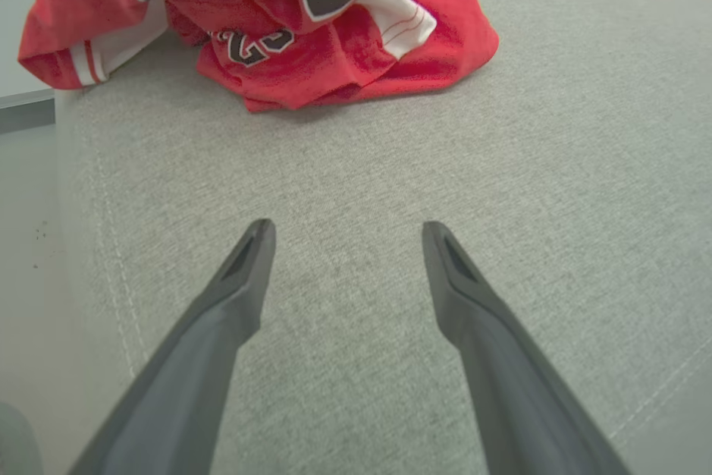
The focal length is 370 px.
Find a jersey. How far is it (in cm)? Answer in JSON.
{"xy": [313, 7], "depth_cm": 15.2}
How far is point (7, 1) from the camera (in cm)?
51.8
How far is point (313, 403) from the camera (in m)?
0.123
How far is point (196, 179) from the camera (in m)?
0.176
